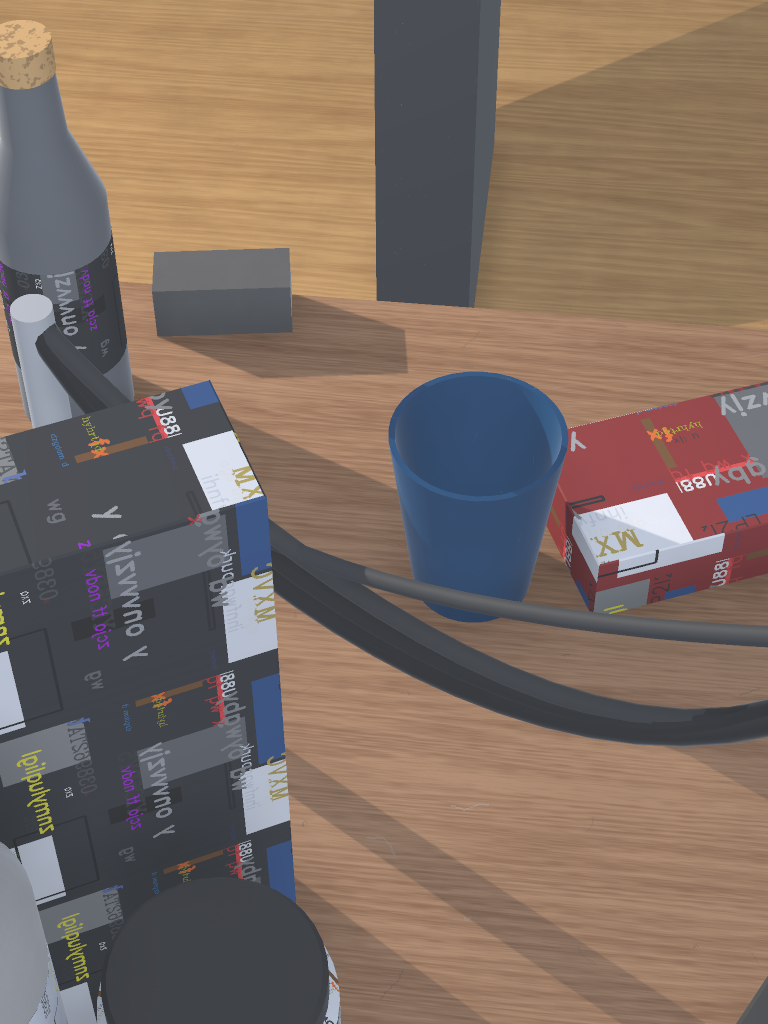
1. How far away from the viewer does the cup located at [476, 458] sit?
96.2cm.
2. Point [98, 42] or the bottle located at [54, 212], farther from camera?
Point [98, 42].
3. If you measured from the camera, would the block located at [222, 292] or point [748, 722] be closer?
Point [748, 722].
4. Compute the depth of point [643, 541] in camera coordinates.
94.1cm.
5. Tell which is farther away: point [306, 882] or point [654, 167].
Point [654, 167].
